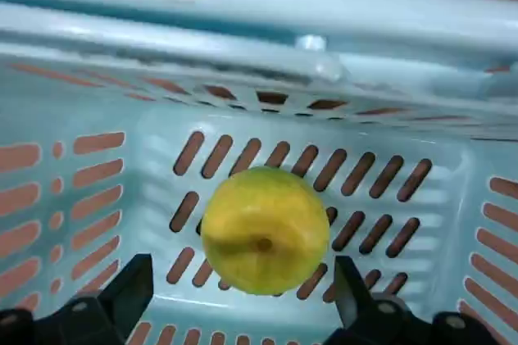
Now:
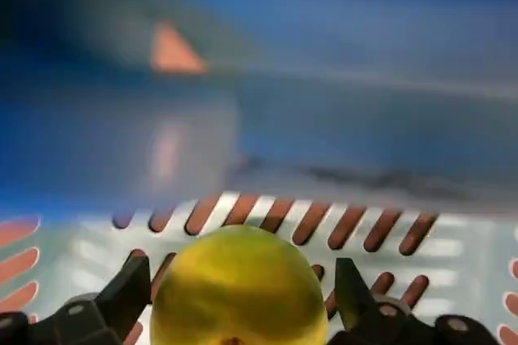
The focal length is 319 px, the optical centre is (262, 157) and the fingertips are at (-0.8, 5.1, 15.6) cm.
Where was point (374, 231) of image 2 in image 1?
[377, 182]
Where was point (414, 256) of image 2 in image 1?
[408, 202]
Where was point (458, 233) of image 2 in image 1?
[444, 184]
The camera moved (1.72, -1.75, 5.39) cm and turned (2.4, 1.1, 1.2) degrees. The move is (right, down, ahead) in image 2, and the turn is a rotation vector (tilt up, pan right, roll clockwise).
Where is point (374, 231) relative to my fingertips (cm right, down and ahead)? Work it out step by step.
Match in image 1: (377, 182)
Lens distortion: small
With the camera's turn undone = (377, 182) rotated by (-2.4, -1.1, -1.2) degrees = (371, 193)
Parallax in y = 193 - 231 = -38 px
Pixels from centre = 193 - 157 = 36 px
Depth = (focal length * move down - pixels from centre * move ahead) / parallax = (319 * (-1.75) - 36 * 5.39) / (-38) = (-558.25 - 194.04) / (-38) = -752.29 / (-38) = 19.8 cm
Right of the camera = (x - centre x) * depth / focal length = (374 - 262) * 19.8 / 319 = 7.0 cm
Down from the camera = (y - centre y) * depth / focal length = (231 - 157) * 19.8 / 319 = 4.6 cm
Offset = (right, down, depth) - fingertips = (7.0, 4.6, 19.8) - (-0.8, 5.1, 15.6) = (7.8, -0.5, 4.2) cm
Between the fingers? no
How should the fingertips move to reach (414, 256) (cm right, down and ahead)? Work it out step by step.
Match in image 1: (408, 202)
Lens distortion: small
With the camera's turn undone = (408, 202) rotated by (-2.4, -1.1, -1.2) degrees = (403, 212)
Parallax in y = 212 - 256 = -44 px
Pixels from centre = 212 - 157 = 55 px
Depth = (focal length * move down - pixels from centre * move ahead) / parallax = (319 * (-1.75) - 55 * 5.39) / (-44) = (-558.25 - 296.45) / (-44) = -854.7 / (-44) = 19.4 cm
Right of the camera = (x - centre x) * depth / focal length = (414 - 262) * 19.4 / 319 = 9.2 cm
Down from the camera = (y - centre y) * depth / focal length = (256 - 157) * 19.4 / 319 = 6.0 cm
Offset = (right, down, depth) - fingertips = (9.2, 6.0, 19.4) - (-0.8, 5.1, 15.6) = (10.0, 0.9, 3.8) cm
Between the fingers? no
